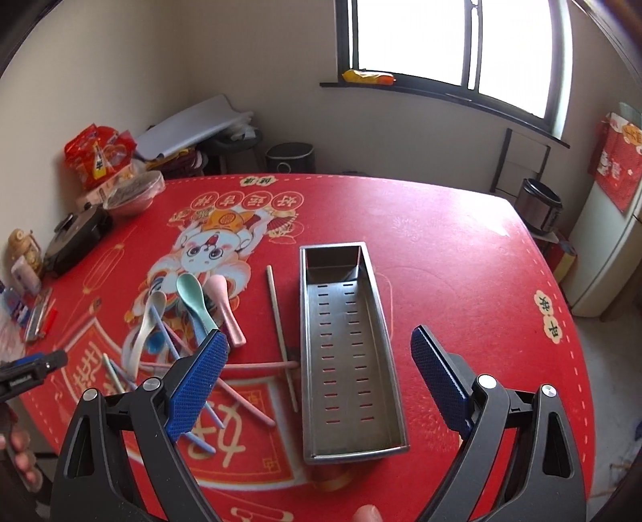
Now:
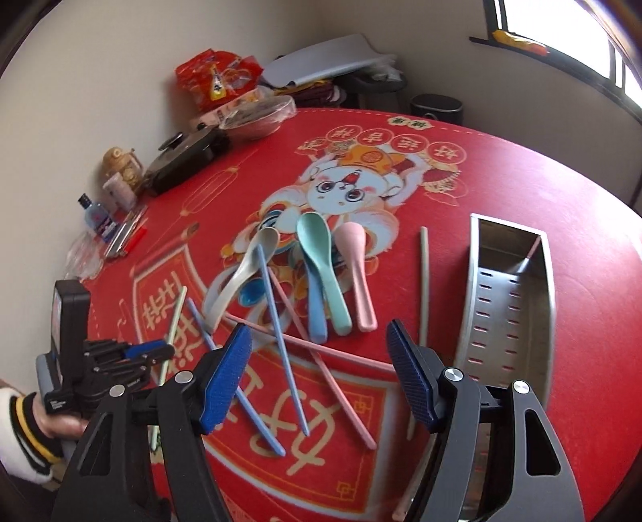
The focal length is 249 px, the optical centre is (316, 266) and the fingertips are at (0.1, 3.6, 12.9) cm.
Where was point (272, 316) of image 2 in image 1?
[174, 355]
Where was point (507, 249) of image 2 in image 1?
[338, 264]
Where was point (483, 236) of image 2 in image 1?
[313, 260]
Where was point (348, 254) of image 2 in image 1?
[216, 298]
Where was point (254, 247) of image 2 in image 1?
[149, 308]
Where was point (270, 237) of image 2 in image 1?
[159, 298]
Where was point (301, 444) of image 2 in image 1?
[224, 440]
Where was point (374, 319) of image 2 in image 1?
[243, 337]
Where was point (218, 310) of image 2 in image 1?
[134, 362]
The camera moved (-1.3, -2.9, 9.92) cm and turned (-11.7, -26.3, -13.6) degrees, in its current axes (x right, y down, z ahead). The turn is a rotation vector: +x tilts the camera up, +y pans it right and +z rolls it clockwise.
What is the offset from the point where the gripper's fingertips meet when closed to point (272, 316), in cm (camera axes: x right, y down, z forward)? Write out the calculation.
In image 1: (174, 355)
Lens distortion: too large to triangulate
Estimated depth ≈ 23.8 cm
Right of the camera = (x - centre x) × depth / focal length = (272 - 316) × 23.8 / 249 = -4.2 cm
Down from the camera = (y - centre y) × depth / focal length = (316 - 266) × 23.8 / 249 = 4.8 cm
From the fingertips = (right, down, depth) - fingertips = (-4.2, 4.8, 23.8) - (0.1, 3.6, 12.9) = (-4.3, 1.2, 10.9) cm
Would the fingertips close on that exact spot? no
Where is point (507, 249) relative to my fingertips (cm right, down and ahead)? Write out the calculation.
In image 1: (338, 264)
Lens distortion: too large to triangulate
Estimated depth ≈ 22.1 cm
Right of the camera ≈ 21.8 cm
Down from the camera ≈ -1.9 cm
From the fingertips = (right, down, depth) - fingertips = (21.8, -1.9, 22.1) - (0.1, 3.6, 12.9) = (21.7, -5.5, 9.2) cm
Would the fingertips close on that exact spot? no
